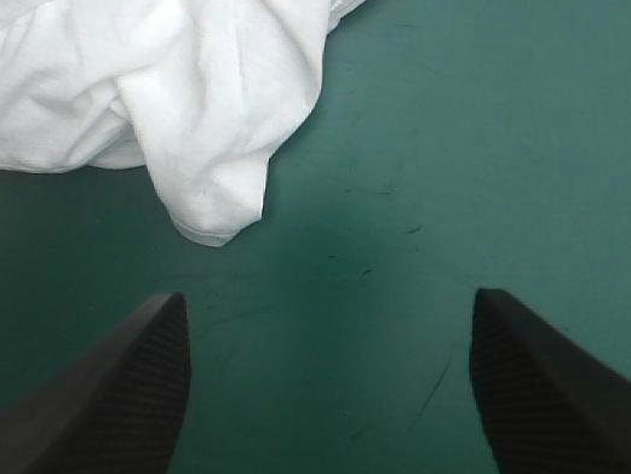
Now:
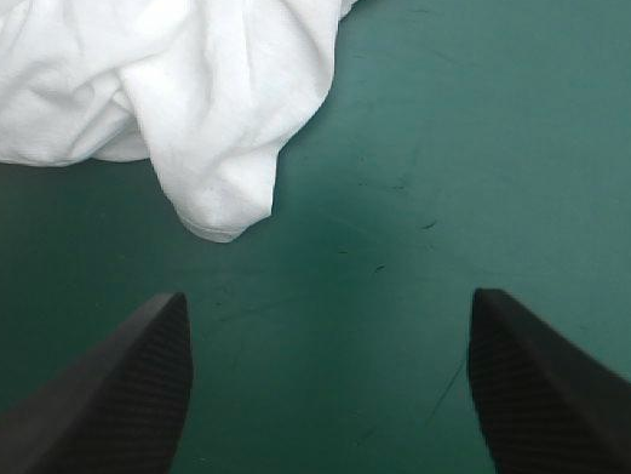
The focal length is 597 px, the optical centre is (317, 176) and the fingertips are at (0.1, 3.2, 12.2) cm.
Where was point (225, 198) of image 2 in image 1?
[217, 202]
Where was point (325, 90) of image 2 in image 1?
[314, 98]
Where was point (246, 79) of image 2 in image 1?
[238, 88]
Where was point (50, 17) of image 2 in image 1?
[51, 29]
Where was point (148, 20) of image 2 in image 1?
[144, 31]
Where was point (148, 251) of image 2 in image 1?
[142, 255]
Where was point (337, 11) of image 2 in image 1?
[325, 24]
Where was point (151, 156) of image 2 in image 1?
[147, 163]
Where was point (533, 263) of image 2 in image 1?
[515, 265]
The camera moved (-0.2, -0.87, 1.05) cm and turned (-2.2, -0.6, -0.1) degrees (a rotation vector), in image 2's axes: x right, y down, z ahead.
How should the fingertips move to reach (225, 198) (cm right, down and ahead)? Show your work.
Match in image 1: (217, 202)
Lens distortion: small
With the camera's turn undone = (217, 202) rotated by (2.2, 0.6, 0.1) degrees = (223, 179)
Disparity in y = 179 - 198 = -19 px
Pixels from centre = 179 - 176 = 3 px
Depth = (focal length * move down - pixels from centre * move ahead) / disparity = (597 * (-0.87) - 3 * 1.05) / (-19) = (-519.39 - 3.15) / (-19) = -522.54 / (-19) = 27.5 cm
Right of the camera = (x - centre x) * depth / focal length = (225 - 317) * 27.5 / 597 = -4.2 cm
Down from the camera = (y - centre y) * depth / focal length = (198 - 176) * 27.5 / 597 = 1.0 cm
From the fingertips = (right, down, depth) - fingertips = (-4.2, 1.0, 27.5) - (0.1, 3.2, 12.2) = (-4.3, -2.2, 15.3) cm
Between the fingers? no
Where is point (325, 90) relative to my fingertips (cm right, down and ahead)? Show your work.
Match in image 1: (314, 98)
Lens distortion: small
With the camera's turn undone = (314, 98) rotated by (2.2, 0.6, 0.1) degrees = (320, 75)
Disparity in y = 75 - 90 = -15 px
Pixels from centre = 75 - 176 = -101 px
Depth = (focal length * move down - pixels from centre * move ahead) / disparity = (597 * (-0.87) - (-101) * 1.05) / (-15) = (-519.39 - (-106.05)) / (-15) = -413.34 / (-15) = 27.6 cm
Right of the camera = (x - centre x) * depth / focal length = (325 - 317) * 27.6 / 597 = 0.4 cm
Down from the camera = (y - centre y) * depth / focal length = (90 - 176) * 27.6 / 597 = -4.0 cm
From the fingertips = (right, down, depth) - fingertips = (0.4, -4.0, 27.6) - (0.1, 3.2, 12.2) = (0.3, -7.2, 15.4) cm
Between the fingers? no
